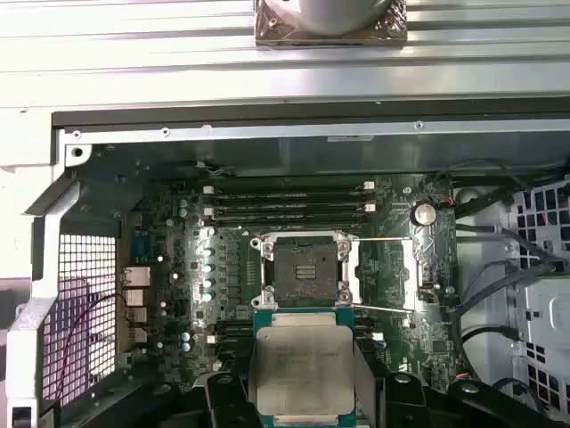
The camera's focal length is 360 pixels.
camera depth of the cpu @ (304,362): 15.4 cm
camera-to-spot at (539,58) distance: 36.1 cm
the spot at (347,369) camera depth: 15.3 cm
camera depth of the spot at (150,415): 9.7 cm
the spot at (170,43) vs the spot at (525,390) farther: The spot at (170,43)
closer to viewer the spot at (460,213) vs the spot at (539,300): The spot at (539,300)
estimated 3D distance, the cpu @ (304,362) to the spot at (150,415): 7.4 cm
